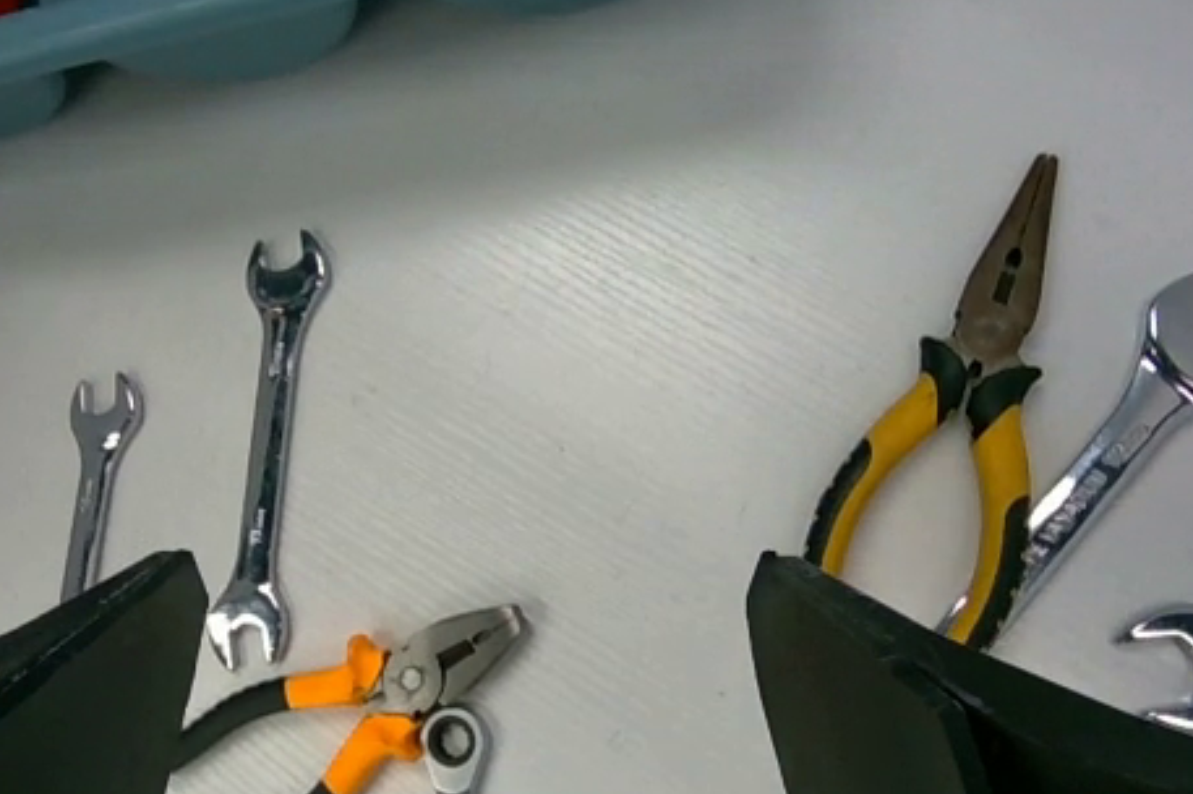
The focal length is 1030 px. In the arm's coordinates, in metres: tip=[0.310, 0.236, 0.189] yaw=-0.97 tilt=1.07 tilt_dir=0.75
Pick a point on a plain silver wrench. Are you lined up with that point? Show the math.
Plain silver wrench: pixel (458, 737)
Going straight down, the gripper lands at: (635, 608)
Gap right in the image: about -0.058 m
Gap up in the image: about -0.040 m
Image right, in the arm's axes = (cos(yaw), sin(yaw)) = (cos(-0.97), sin(-0.97)) = (0.565, -0.825)
Image up, in the arm's axes = (-sin(yaw), cos(yaw)) = (0.825, 0.565)
Move = gap right * image right + gap up * image up = -0.058 * (0.565, -0.825) + (-0.040) * (0.825, 0.565) = (-0.066, 0.025) m
Target = tip + move = (0.310, 0.236) + (-0.066, 0.025) = (0.244, 0.261) m
Length of the move = sqrt((-0.066)^2 + 0.025^2) = 0.071 m
Lined up (within 0.02 m)? 0.071 >= 0.02, so no
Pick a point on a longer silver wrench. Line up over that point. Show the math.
Longer silver wrench: pixel (1189, 372)
Going straight down, the gripper lands at: (635, 608)
Gap right in the image: about 0.160 m
Gap up in the image: about 0.064 m
Image right, in the arm's axes = (cos(yaw), sin(yaw)) = (cos(-0.97), sin(-0.97)) = (0.565, -0.825)
Image up, in the arm's axes = (-sin(yaw), cos(yaw)) = (0.825, 0.565)
Move = gap right * image right + gap up * image up = 0.160 * (0.565, -0.825) + 0.064 * (0.825, 0.565) = (0.143, -0.096) m
Target = tip + move = (0.310, 0.236) + (0.143, -0.096) = (0.453, 0.140) m
Length of the move = sqrt(0.143^2 + (-0.096)^2) = 0.172 m
Lined up before moving (within 0.02 m)? 0.172 >= 0.02, so no
